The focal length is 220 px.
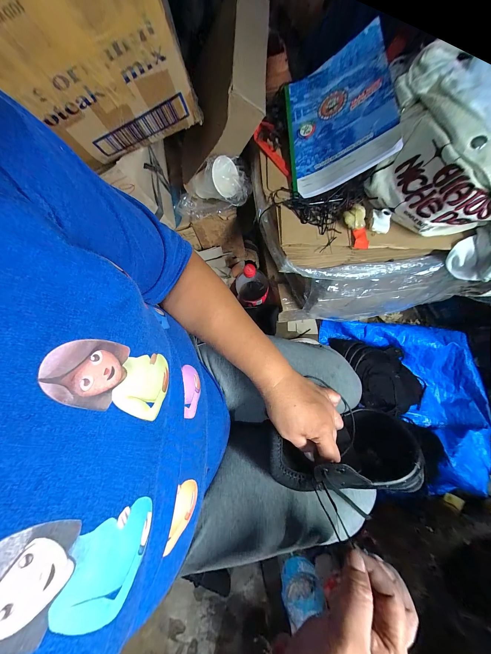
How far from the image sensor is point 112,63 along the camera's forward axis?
27.7cm

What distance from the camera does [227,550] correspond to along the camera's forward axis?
10.32 inches

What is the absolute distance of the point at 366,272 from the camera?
40.6 cm

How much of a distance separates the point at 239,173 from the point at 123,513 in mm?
547

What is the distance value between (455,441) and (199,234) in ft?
2.864

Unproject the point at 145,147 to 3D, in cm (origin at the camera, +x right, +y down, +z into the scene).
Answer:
(-18.3, -32.9, 40.6)

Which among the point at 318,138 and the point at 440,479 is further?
the point at 440,479

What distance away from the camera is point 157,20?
10.12 inches

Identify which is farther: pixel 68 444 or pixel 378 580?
pixel 378 580

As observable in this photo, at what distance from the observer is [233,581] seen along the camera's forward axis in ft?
1.929

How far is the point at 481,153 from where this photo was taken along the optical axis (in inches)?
10.81

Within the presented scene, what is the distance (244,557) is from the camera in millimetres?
269

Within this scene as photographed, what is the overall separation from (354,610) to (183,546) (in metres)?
0.144

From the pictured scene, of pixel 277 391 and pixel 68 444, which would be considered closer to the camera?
pixel 68 444

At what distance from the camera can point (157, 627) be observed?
553mm

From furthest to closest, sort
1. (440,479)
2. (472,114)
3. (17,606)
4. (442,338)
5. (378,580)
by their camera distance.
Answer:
(442,338) > (440,479) > (472,114) > (378,580) > (17,606)

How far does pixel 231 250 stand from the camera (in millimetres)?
619

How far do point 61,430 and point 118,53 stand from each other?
42.3 centimetres

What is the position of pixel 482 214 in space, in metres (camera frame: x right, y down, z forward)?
(0.323, -0.154, 0.303)

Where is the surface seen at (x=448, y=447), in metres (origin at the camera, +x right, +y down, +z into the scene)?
(0.553, 0.328, 0.606)

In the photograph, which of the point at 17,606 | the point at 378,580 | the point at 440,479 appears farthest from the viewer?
the point at 440,479

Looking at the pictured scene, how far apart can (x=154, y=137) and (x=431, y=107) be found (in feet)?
1.382

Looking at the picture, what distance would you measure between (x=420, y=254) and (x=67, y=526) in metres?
0.562
